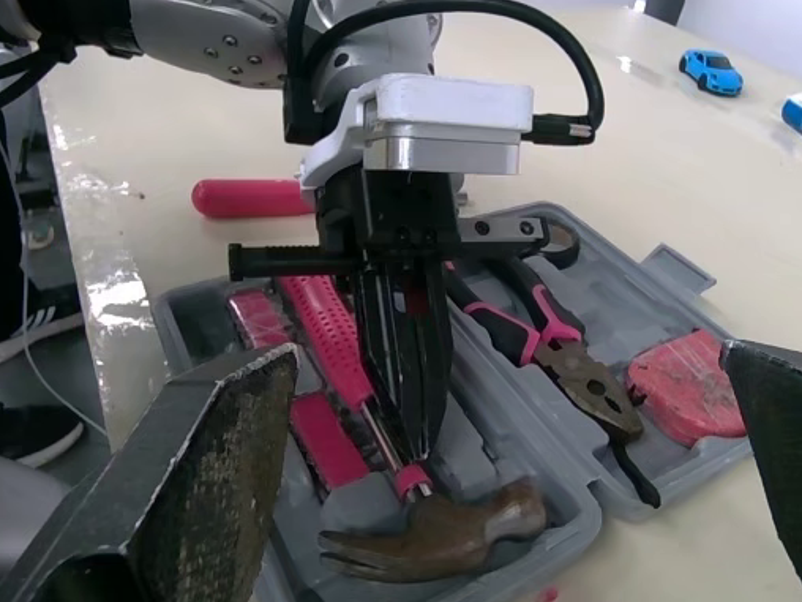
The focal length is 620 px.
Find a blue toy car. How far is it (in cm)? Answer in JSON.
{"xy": [709, 67], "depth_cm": 68.8}
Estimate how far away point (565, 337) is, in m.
0.30
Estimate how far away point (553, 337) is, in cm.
29.8
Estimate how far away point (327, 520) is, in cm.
21.6
